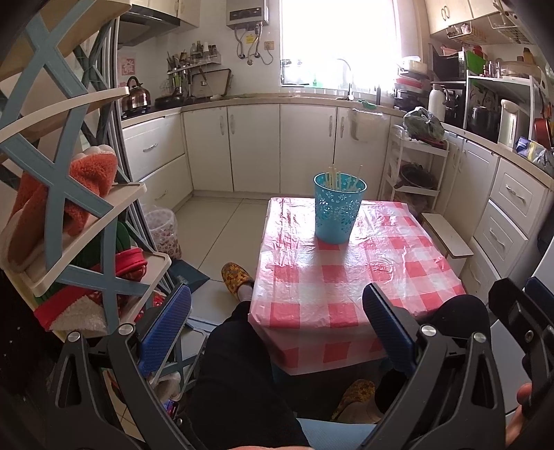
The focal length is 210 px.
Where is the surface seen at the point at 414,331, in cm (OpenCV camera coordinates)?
(5.7, 4.4, 6.6)

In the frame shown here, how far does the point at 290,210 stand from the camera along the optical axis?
0.69 metres

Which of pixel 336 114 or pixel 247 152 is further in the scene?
pixel 247 152

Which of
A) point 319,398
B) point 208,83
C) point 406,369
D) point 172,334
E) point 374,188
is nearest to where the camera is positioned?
point 406,369

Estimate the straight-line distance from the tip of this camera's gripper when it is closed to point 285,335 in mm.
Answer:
285

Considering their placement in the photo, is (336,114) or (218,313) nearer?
(218,313)

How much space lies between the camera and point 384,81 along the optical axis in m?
1.44

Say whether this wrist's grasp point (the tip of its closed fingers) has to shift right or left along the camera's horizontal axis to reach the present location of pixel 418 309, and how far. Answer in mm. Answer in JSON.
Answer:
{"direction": "right", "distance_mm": 299}

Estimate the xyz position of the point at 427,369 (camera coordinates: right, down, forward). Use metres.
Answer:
(0.050, 0.048, 0.044)

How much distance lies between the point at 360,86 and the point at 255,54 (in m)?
0.98

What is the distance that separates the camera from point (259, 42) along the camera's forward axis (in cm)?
137.5

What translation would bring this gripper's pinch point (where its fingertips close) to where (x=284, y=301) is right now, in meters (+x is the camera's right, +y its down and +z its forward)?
(0.018, 0.115, 0.269)

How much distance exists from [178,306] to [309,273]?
1.314 feet

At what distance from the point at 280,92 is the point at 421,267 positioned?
178.3cm

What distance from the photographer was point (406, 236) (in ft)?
1.87

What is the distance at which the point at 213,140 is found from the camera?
1441 mm

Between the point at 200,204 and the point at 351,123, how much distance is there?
4.195 feet

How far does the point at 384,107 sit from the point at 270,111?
759 millimetres

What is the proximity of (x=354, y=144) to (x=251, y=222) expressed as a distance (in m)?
0.88

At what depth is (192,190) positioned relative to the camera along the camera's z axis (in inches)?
67.09

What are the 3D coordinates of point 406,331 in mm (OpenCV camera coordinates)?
(53, 43, 67)

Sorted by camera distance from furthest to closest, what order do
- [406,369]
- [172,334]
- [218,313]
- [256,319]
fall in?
[218,313]
[256,319]
[172,334]
[406,369]

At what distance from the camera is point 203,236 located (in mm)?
1305

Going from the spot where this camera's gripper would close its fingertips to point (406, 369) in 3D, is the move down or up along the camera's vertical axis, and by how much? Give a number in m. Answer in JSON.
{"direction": "down", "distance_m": 0.021}

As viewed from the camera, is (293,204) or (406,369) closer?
(406,369)

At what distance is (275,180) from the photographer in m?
1.55

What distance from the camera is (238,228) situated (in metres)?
1.38
